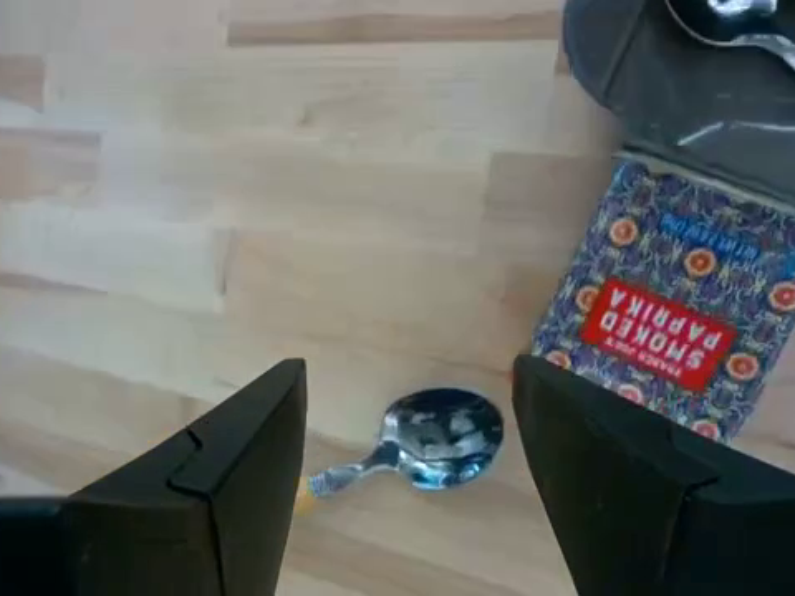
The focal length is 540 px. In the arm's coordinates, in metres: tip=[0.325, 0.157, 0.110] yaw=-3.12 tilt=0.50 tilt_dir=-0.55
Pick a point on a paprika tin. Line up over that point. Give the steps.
Paprika tin: pixel (686, 302)
Where the gripper would land: (521, 315)
Gap right in the image ≈ 0.055 m
Gap up in the image ≈ 0.010 m
Image right, in the arm's axes = (cos(yaw), sin(yaw)) = (cos(-3.12), sin(-3.12)) = (-1.000, -0.022)
Image up, in the arm's axes = (-sin(yaw), cos(yaw)) = (0.022, -1.000)
Move = gap right × image right + gap up × image up = 0.055 × (-1.000, -0.022) + 0.010 × (0.022, -1.000) = (-0.055, -0.011) m
Target = tip + move = (0.325, 0.157) + (-0.055, -0.011) = (0.270, 0.146) m
Length of the move = √((-0.055)² + (-0.011)²) = 0.056 m
Lined up to begin with (within 0.02 m)? 0.056 ≥ 0.02, so no
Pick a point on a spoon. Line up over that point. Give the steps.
Spoon: pixel (413, 442)
Where the gripper would land: (521, 315)
Gap right in the image ≈ -0.040 m
Gap up in the image ≈ -0.054 m
Image right, in the arm's axes = (cos(yaw), sin(yaw)) = (cos(-3.12), sin(-3.12)) = (-1.000, -0.022)
Image up, in the arm's axes = (-sin(yaw), cos(yaw)) = (0.022, -1.000)
Move = gap right × image right + gap up × image up = -0.040 × (-1.000, -0.022) + (-0.054) × (0.022, -1.000) = (0.039, 0.055) m
Target = tip + move = (0.325, 0.157) + (0.039, 0.055) = (0.364, 0.212) m
Length of the move = √(0.039² + 0.055²) = 0.067 m
Lined up to begin with (within 0.02 m)? 0.067 ≥ 0.02, so no
